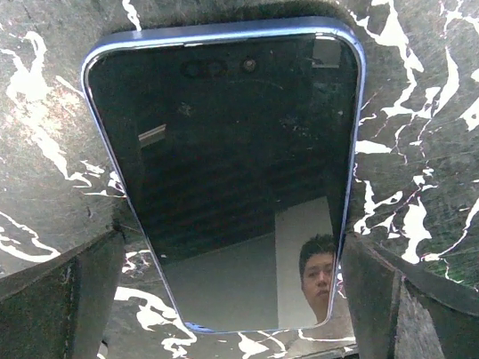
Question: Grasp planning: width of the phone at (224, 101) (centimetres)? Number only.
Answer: 7.2

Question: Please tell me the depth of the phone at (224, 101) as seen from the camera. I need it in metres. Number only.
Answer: 0.103

